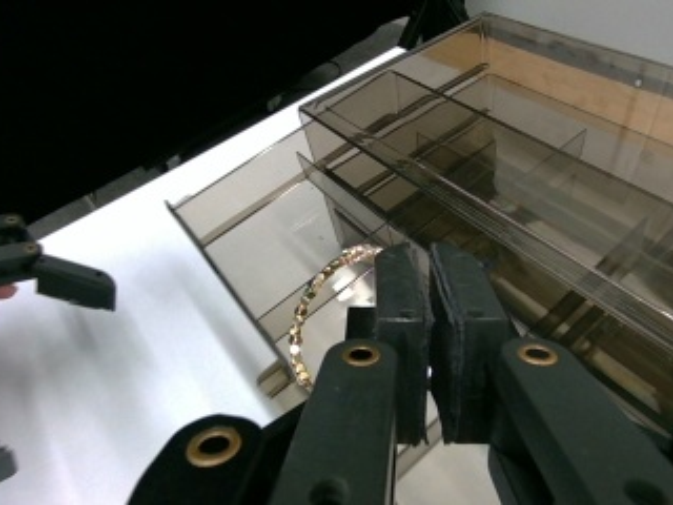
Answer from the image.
The spot at (446, 289): less than 4 cm from camera? No
The spot at (51, 478): less than 40 cm from camera? Yes
The spot at (488, 413): less than 10 cm from camera? Yes
The spot at (17, 384): less than 20 cm from camera? No
The spot at (221, 224): less than 9.8 cm from camera? No
The spot at (28, 474): less than 20 cm from camera? No
Could you estimate how far the spot at (427, 87) is from the camera (centimeters)? Round it. Digits only. 26
